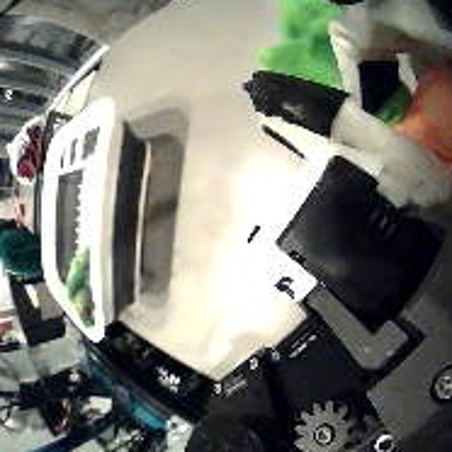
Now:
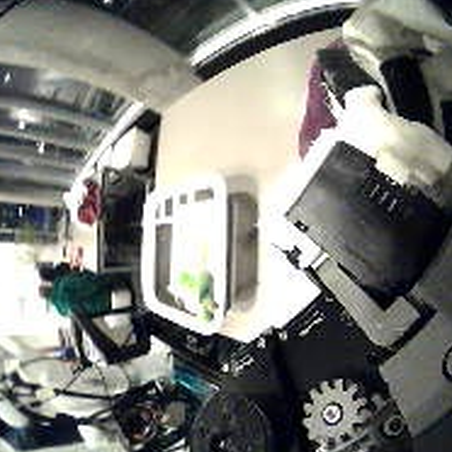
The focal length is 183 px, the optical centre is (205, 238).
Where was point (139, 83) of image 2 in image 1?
[105, 21]
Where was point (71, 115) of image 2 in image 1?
[39, 60]
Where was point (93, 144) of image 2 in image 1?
[55, 89]
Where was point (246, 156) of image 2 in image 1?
[182, 85]
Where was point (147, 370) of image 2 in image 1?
[55, 358]
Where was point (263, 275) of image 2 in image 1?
[178, 264]
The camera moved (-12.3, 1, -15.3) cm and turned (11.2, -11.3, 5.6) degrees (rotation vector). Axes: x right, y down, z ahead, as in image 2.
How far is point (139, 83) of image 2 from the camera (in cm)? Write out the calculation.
Same point in image 1: (105, 21)
Lens distortion: too large to triangulate
Estimated depth ≈ 110.4 cm
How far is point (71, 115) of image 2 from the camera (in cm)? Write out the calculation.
Same point in image 1: (39, 60)
Lens distortion: too large to triangulate
Estimated depth ≈ 207.9 cm
